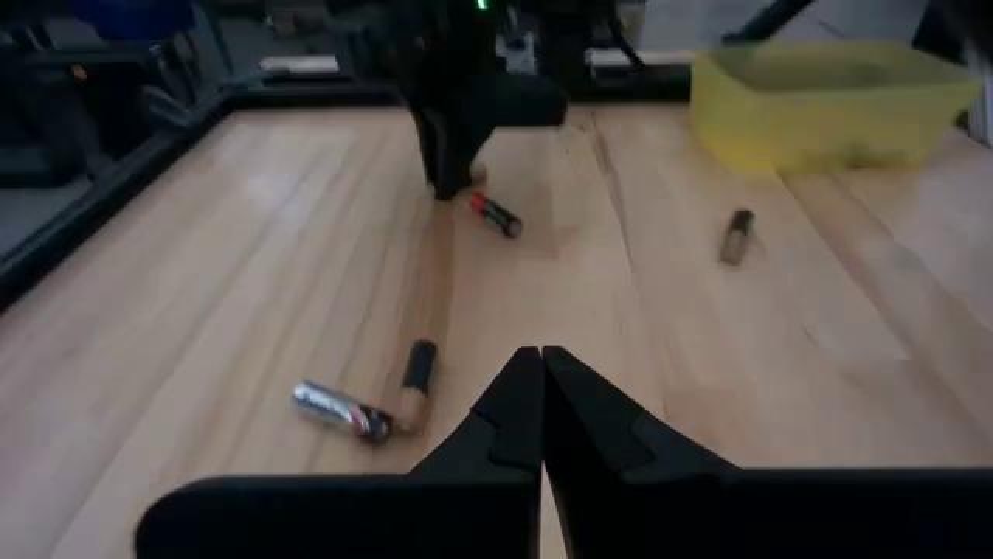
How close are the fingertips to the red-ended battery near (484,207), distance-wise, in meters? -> 0.267m
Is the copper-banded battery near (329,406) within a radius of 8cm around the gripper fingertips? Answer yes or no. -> no
